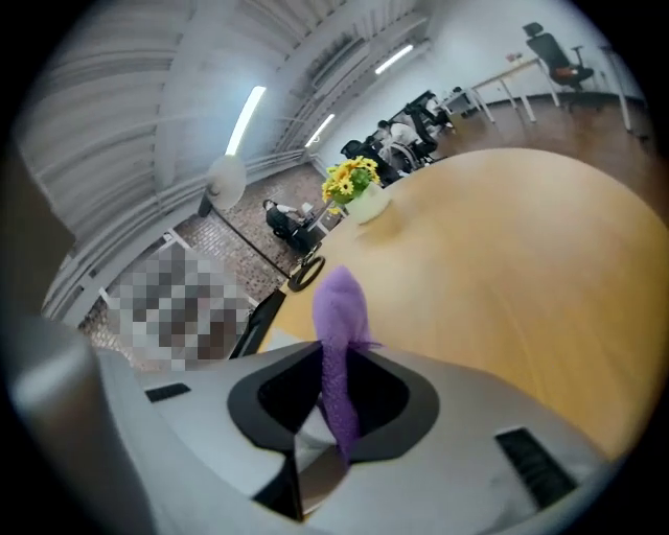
How far would I have to move to get from point 412,224 to point 399,268 in a straight line?
A: 2.3 inches
B: 4.0 inches
C: 1.3 inches
Answer:
B
Point 429,153 closer than point 317,280?
A: Yes
B: No
Answer:
B
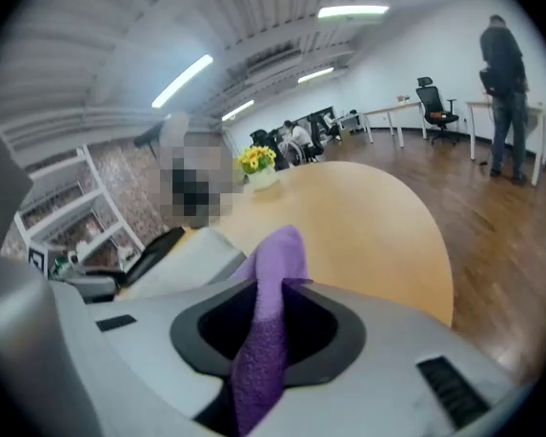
How far would I have to move to get from point 331,85 to point 253,116 in a straight line?
A: 302.8 inches
B: 487.3 inches
C: 116.9 inches
D: 188.1 inches
Answer:
C
Point 275,151 closer than point 274,251?
A: Yes
B: No
Answer:
B
